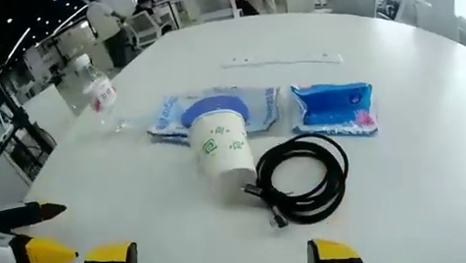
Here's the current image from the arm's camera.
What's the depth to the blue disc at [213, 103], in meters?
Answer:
0.333 meters.
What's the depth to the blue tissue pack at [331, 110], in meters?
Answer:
0.261 meters.
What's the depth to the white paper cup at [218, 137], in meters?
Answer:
0.214 meters.
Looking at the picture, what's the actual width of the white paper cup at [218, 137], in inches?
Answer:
2.2 inches.
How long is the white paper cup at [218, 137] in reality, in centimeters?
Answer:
10.2 centimeters.
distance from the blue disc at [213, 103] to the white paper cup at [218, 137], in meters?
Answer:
0.137 meters.
